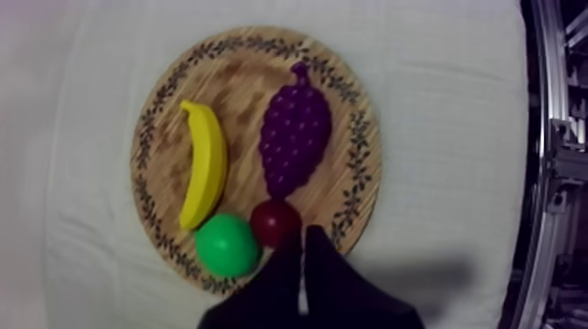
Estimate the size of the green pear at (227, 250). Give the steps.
Actual size ~ 7.0 cm
Edge pixels: (211, 217), (241, 276)
Size in the image = sqrt((241 - 211)**2 + (276 - 217)**2) = 66 px
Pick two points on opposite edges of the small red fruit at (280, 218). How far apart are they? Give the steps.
Actual size ~ 4.8 cm
Edge pixels: (259, 240), (292, 206)
Size in the image = sqrt((292 - 259)**2 + (240 - 206)**2) = 47 px
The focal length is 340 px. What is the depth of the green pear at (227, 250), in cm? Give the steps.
Depth = focal length * actual size / size in the image = 340 * 7.0 / 66 = 36.1 cm
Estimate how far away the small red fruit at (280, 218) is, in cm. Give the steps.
Depth = focal length * actual size / size in the image = 340 * 4.8 / 47 = 34.7 cm
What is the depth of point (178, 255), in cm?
40.6
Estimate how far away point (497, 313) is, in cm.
30.1
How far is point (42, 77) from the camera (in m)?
0.48
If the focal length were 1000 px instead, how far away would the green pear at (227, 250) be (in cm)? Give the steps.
Depth = focal length * actual size / size in the image = 1000 * 7.0 / 66 = 106.1 cm
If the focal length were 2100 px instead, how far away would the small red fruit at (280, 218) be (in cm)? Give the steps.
Depth = focal length * actual size / size in the image = 2100 * 4.8 / 47 = 214.5 cm
